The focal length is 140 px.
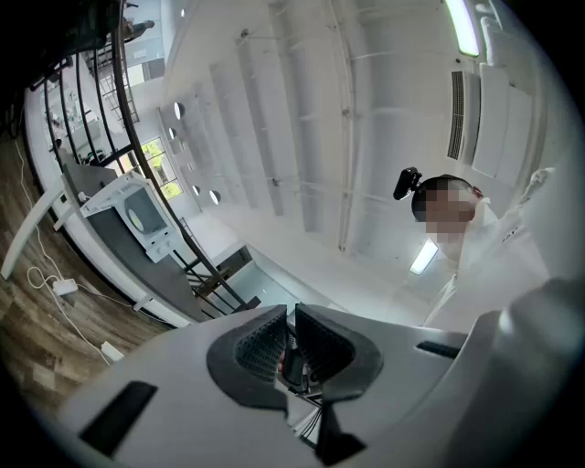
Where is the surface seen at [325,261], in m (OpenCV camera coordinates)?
(0.841, 0.615, 3.304)

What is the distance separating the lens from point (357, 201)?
2.362 metres

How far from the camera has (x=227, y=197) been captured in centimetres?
613.6

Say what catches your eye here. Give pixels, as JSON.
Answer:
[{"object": "microwave", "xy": [138, 216]}]

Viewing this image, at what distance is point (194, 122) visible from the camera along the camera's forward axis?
426.5 cm

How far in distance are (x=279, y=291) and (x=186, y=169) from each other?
7061mm

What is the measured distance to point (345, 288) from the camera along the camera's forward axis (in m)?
2.701

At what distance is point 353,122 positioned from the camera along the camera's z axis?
1600 millimetres

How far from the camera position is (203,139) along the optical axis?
4.679 m

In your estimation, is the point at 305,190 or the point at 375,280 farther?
the point at 305,190

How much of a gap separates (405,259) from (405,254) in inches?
4.24

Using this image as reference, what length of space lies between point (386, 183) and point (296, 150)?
1903 mm

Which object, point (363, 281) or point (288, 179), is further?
point (288, 179)

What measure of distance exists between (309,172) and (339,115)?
4.465 feet

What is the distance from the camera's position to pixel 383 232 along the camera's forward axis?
2.394 metres

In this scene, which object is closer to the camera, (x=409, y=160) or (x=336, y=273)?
(x=409, y=160)

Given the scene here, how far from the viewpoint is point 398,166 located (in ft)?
5.560

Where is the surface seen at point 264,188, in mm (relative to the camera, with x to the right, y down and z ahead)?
(-889, -1596, 4397)
